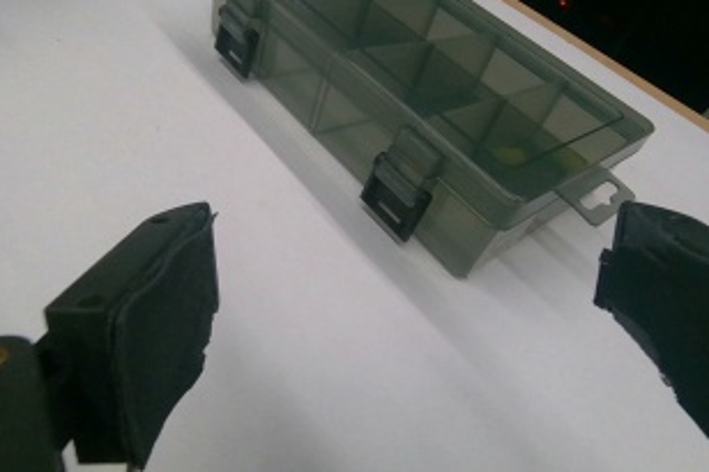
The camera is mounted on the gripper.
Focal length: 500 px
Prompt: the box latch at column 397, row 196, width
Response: 26 mm.

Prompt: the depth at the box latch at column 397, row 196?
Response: 188 mm.

